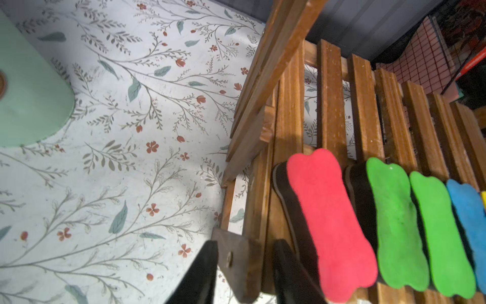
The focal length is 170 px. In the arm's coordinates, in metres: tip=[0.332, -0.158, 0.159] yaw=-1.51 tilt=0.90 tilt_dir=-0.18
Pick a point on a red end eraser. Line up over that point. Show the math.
Red end eraser: pixel (331, 218)
Spot straight below the gripper: (242, 248)
Error right in the image ≈ 0.043 m
Error up in the image ≈ 0.013 m
Image right, in the arm's axes = (cos(yaw), sin(yaw)) = (cos(-1.51), sin(-1.51)) = (0.061, -0.998)
Image up, in the arm's axes = (-sin(yaw), cos(yaw)) = (0.998, 0.061)
Move = error right · image right + error up · image up = 0.043 · (0.061, -0.998) + 0.013 · (0.998, 0.061) = (0.016, -0.042) m
Goal = tip + move = (0.332, -0.158) + (0.016, -0.042) = (0.348, -0.200) m
Distance to move = √(0.016² + (-0.042)²) = 0.045 m
Lined up before the move (within 0.02 m)? 0.045 ≥ 0.02, so no
